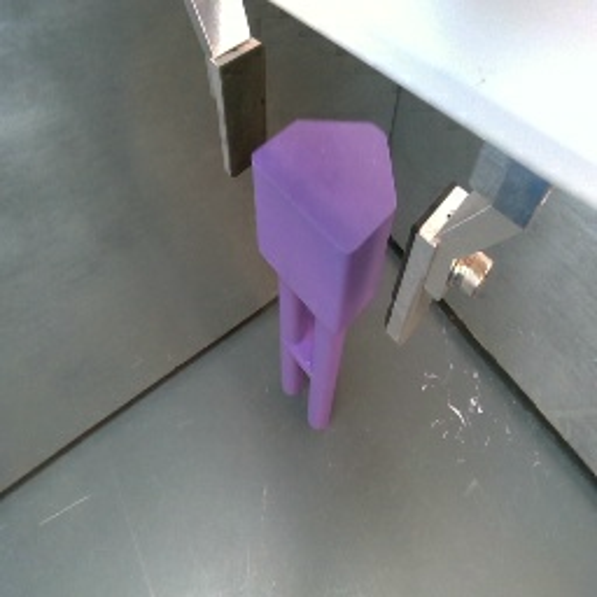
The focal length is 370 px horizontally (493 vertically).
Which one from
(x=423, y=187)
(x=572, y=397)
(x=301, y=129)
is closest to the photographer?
(x=301, y=129)

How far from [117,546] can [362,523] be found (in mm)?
149

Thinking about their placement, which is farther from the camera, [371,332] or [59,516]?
[371,332]

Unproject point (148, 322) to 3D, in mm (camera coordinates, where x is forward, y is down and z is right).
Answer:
(249, 11, -98)

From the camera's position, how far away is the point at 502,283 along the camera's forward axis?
0.862ft

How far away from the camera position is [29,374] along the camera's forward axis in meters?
0.223

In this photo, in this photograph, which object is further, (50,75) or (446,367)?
(446,367)

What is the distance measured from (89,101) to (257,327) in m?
0.158

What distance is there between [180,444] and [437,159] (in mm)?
255

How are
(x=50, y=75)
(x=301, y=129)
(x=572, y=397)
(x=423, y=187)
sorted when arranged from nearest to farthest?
(x=301, y=129), (x=50, y=75), (x=572, y=397), (x=423, y=187)

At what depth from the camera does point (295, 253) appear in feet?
0.485

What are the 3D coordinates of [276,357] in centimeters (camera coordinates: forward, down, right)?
(27.5, 3.2, -1.1)

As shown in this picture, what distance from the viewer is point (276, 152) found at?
0.471 feet

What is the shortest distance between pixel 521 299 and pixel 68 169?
30.5 cm

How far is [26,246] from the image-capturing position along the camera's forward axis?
215 mm

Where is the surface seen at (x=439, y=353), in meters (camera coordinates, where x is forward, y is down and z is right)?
(0.277, 0.030, 0.113)

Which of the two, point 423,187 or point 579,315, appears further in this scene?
point 423,187

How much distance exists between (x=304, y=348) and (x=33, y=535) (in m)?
0.186

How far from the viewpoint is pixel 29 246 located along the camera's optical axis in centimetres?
21.6

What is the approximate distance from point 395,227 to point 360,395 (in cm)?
11.8

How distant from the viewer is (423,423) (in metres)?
0.253

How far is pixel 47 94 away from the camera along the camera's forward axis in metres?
0.212

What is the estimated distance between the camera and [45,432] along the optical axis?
0.230 metres
